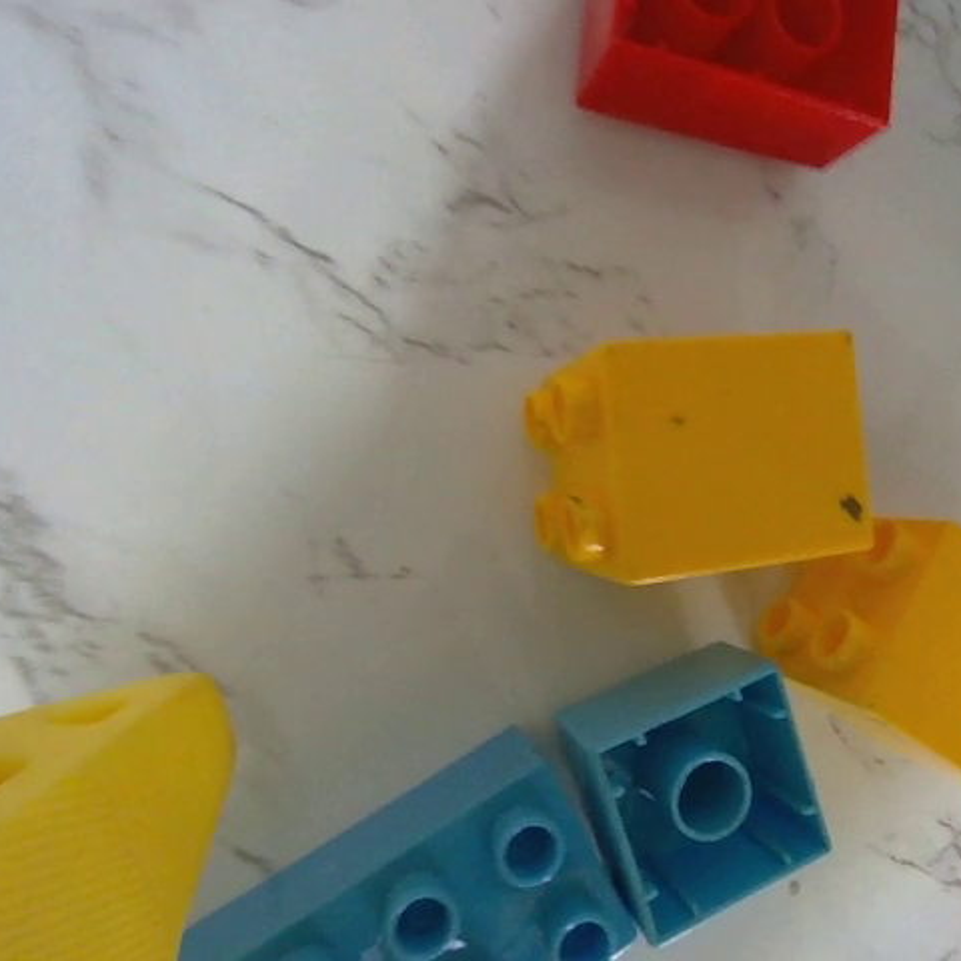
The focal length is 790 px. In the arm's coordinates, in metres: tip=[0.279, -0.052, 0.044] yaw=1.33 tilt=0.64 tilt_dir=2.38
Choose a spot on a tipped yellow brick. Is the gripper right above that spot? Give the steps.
Tipped yellow brick: at (709, 457)
Spot straight below the gripper: (530, 664)
Offset right in the picture ≈ 0.017 m
Offset up in the picture ≈ 0.033 m
Picture right, in the arm's axes = (cos(yaw), sin(yaw)) = (cos(1.33), sin(1.33)) = (0.238, 0.971)
Picture up, in the arm's axes = (-sin(yaw), cos(yaw)) = (-0.971, 0.238)
Move = offset right * picture right + offset up * picture up = 0.017 * (0.238, 0.971) + 0.033 * (-0.971, 0.238) = (-0.028, 0.024) m
Target = tip + move = (0.279, -0.052) + (-0.028, 0.024) = (0.251, -0.028) m
Distance to move = sqrt((-0.028)^2 + 0.024^2) = 0.037 m
Lined up (within 0.02 m)? 0.037 >= 0.02, so no
